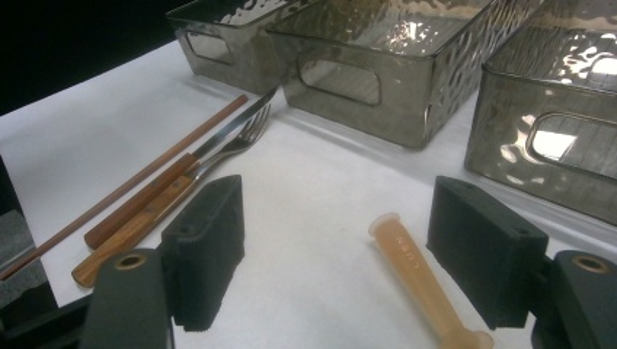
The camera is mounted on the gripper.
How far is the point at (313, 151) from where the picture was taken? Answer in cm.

About 26.6 cm.

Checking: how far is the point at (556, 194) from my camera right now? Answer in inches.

About 7.2 in.

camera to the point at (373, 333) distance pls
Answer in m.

About 0.158 m.

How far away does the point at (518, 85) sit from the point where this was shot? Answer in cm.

About 16.3 cm.

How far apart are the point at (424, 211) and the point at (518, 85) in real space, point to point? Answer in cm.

About 8.9 cm.

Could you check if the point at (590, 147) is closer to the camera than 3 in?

Nope.

